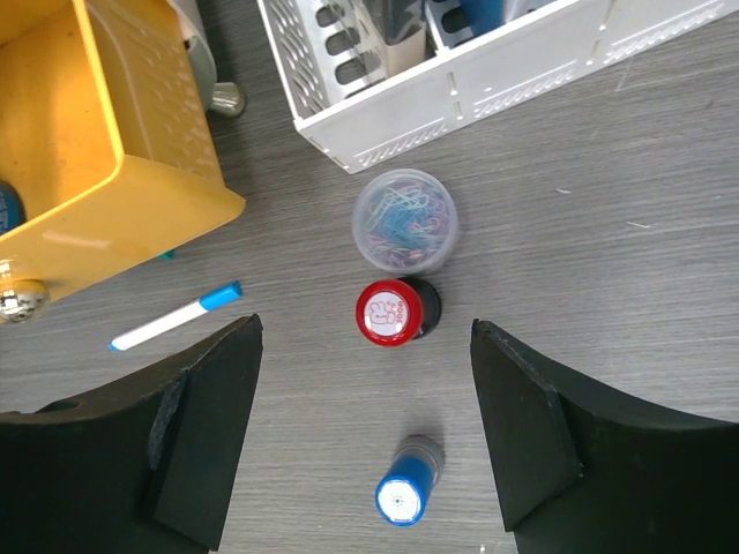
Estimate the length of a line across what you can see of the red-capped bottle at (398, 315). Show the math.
Real size ≈ 3.3 cm
Edge pixels: (394, 279), (402, 342)
Size in pixels = √((402 − 394)² + (342 − 279)²) = 64 px
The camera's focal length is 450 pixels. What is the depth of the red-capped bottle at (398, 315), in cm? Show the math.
Depth = focal length × real size / size in pixels = 450 × 3.3 / 64 = 23.2 cm
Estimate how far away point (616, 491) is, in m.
0.062
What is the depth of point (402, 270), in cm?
25.6
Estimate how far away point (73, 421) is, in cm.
6.2
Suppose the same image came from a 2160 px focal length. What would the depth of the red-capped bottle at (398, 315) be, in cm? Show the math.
Depth = focal length × real size / size in pixels = 2160 × 3.3 / 64 = 111.4 cm
